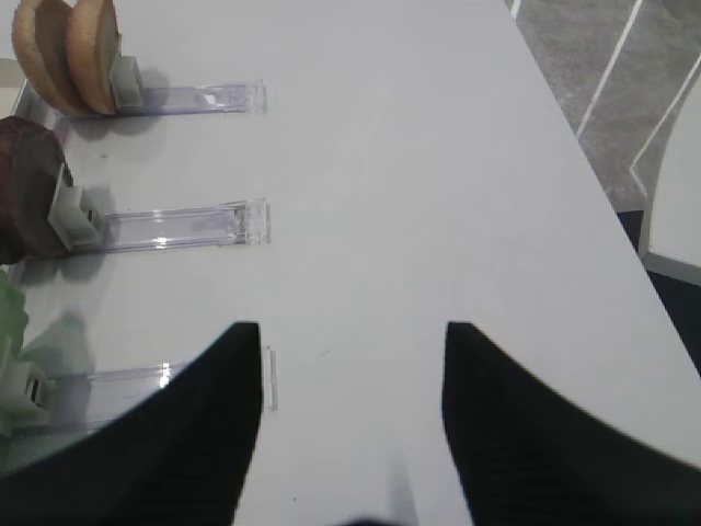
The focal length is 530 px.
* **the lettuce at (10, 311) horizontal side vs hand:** left
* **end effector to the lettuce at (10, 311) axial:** 16.7 centimetres
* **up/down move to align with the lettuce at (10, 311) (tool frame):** 7.9 centimetres down
